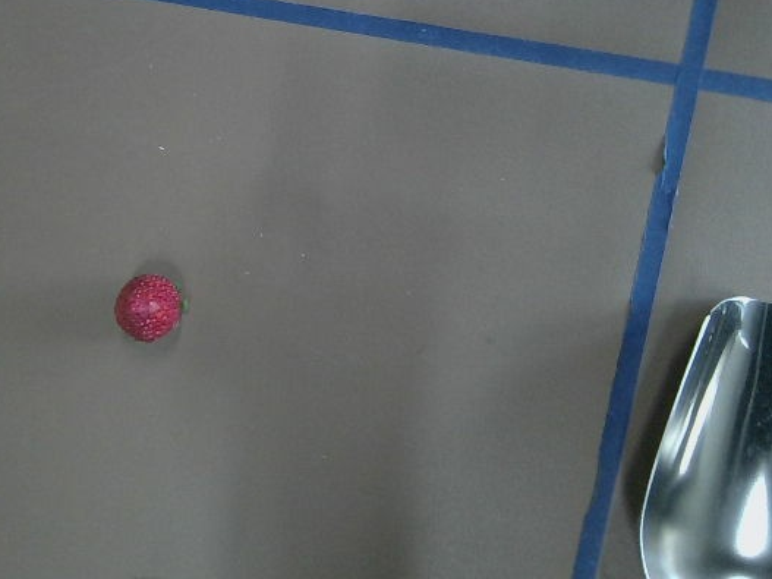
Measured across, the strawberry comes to 0.03 meters.
